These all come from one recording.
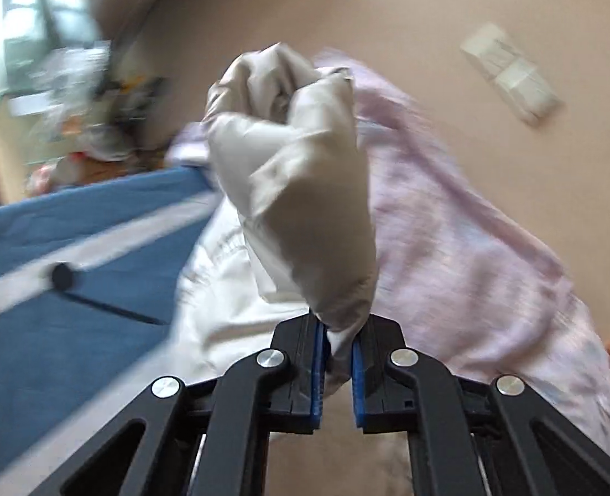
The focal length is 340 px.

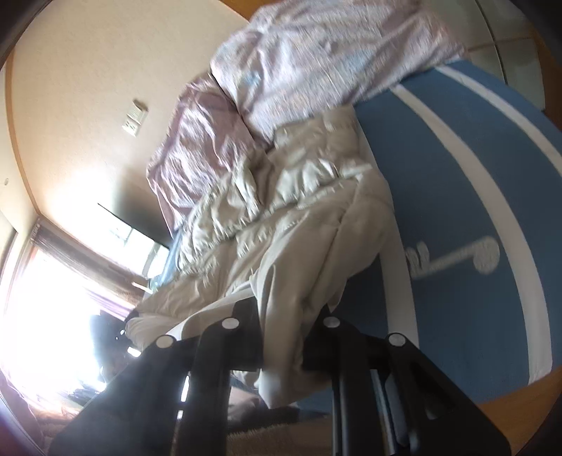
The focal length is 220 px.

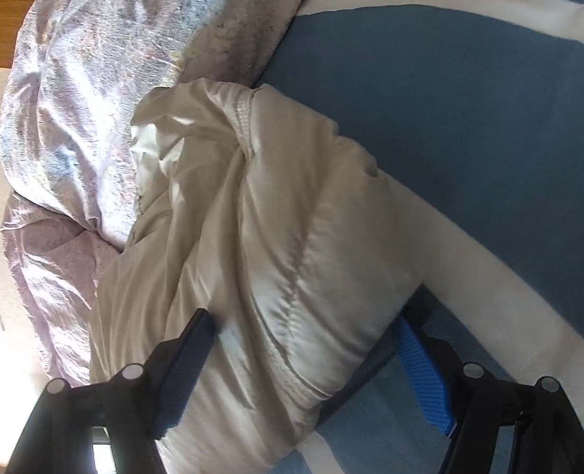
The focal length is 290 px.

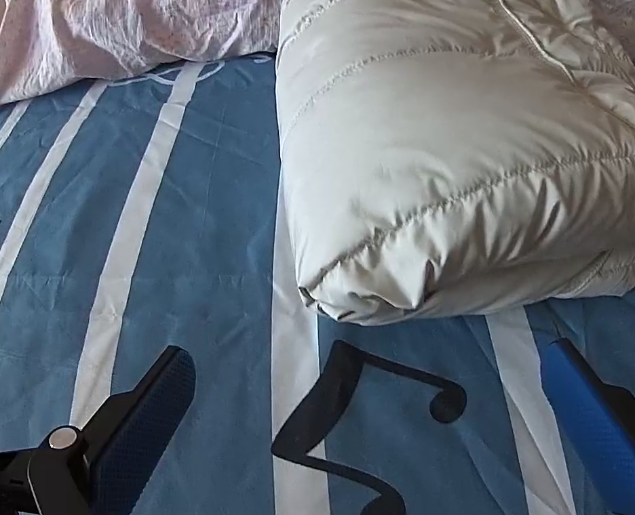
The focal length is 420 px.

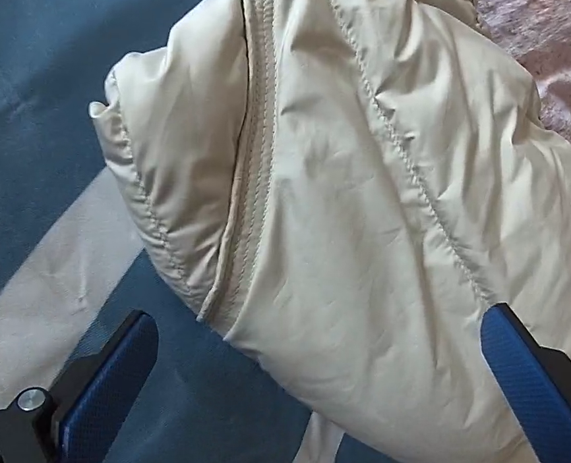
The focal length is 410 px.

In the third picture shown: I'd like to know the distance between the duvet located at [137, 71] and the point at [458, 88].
26.3 centimeters
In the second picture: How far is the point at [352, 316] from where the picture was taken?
20.0 centimeters
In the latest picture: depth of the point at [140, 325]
10.3 centimeters
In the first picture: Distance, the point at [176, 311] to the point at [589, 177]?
68.3 centimeters
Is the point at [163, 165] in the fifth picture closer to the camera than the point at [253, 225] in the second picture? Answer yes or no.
yes
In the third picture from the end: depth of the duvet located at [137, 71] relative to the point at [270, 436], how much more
11.1 centimeters
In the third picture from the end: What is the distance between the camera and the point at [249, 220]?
10.4 centimeters
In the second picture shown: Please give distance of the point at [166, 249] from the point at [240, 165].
118.9 centimeters
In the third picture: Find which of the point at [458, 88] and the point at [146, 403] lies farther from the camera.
the point at [458, 88]
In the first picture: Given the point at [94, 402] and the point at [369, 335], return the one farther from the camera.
the point at [94, 402]
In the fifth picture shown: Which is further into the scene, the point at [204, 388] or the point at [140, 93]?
the point at [204, 388]
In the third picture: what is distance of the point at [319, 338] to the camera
9.2 centimeters
